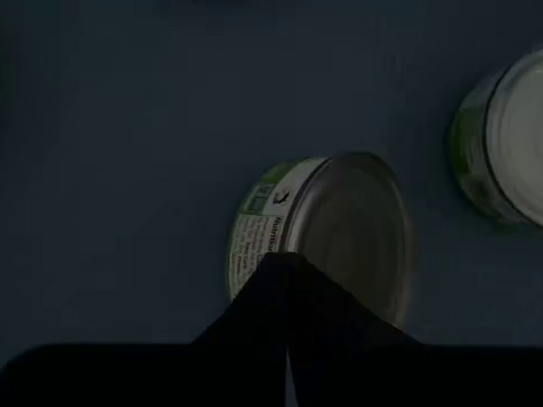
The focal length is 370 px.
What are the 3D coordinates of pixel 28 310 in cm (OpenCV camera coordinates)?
(-11.6, 5.1, 16.7)

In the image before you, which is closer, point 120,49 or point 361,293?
point 361,293

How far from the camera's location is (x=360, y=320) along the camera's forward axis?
67mm

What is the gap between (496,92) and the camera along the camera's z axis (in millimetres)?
169

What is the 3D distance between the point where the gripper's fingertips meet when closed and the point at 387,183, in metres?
0.059

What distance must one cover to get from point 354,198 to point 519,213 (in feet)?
0.263

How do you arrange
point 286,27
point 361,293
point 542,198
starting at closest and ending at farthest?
point 361,293 → point 542,198 → point 286,27

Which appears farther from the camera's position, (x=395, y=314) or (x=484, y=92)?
(x=484, y=92)

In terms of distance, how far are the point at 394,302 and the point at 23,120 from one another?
186 mm

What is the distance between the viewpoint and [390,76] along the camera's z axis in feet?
0.624

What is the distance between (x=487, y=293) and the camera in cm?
19.3

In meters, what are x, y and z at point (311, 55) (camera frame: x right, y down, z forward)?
(0.020, -0.073, 0.186)

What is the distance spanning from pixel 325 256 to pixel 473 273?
106mm

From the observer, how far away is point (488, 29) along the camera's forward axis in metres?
0.197

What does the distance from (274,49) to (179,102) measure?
0.177ft

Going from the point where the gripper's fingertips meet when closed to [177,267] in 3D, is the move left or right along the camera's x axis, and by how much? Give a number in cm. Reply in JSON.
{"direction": "left", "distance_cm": 4.8}

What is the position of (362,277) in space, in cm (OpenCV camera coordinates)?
(3.3, 2.7, 13.8)

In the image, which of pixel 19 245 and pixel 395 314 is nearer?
pixel 395 314

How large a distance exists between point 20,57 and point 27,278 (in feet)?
0.352

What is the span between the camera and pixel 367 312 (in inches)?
2.78

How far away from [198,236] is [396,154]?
106 mm

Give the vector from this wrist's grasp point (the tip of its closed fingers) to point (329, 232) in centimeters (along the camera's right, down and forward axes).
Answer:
(1.7, -0.9, 2.0)

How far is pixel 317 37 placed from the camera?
7.35 inches

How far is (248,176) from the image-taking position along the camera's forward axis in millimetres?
181

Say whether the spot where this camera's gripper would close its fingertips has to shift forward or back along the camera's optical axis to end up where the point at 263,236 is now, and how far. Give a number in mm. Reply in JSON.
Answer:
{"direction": "forward", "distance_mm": 20}

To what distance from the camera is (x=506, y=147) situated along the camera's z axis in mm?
163

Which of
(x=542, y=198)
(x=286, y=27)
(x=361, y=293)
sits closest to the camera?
(x=361, y=293)
